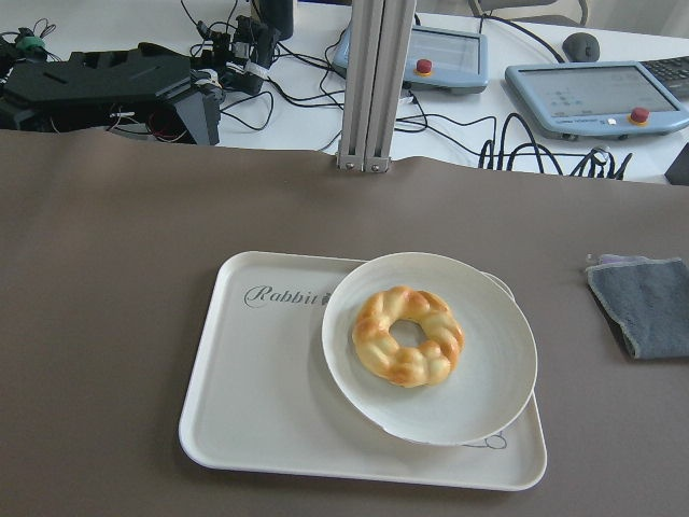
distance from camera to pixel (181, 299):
50 centimetres.
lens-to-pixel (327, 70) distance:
100 centimetres.
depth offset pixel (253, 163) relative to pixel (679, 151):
-27 centimetres.
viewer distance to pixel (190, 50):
101 centimetres.
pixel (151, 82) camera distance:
69 centimetres.
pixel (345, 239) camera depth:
57 centimetres.
